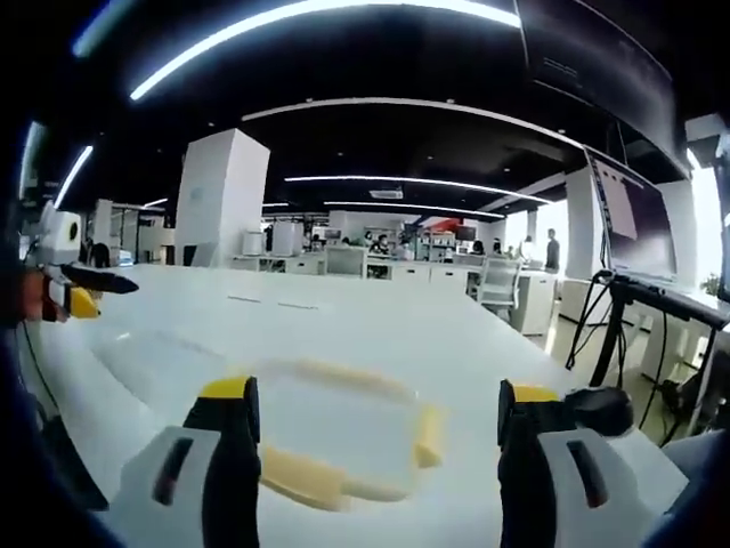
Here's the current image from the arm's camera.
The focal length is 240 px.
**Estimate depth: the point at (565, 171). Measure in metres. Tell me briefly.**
It's about 3.27 metres away.

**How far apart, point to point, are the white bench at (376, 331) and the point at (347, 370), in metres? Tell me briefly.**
Roughly 0.17 metres.

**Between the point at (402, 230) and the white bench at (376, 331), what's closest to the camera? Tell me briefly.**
The white bench at (376, 331) is nearer.

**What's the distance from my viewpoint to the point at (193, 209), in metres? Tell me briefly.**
That's 2.69 metres.

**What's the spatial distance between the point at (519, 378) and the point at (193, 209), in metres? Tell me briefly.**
It's about 4.00 metres.

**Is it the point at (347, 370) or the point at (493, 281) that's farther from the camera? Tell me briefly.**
Probably the point at (493, 281).

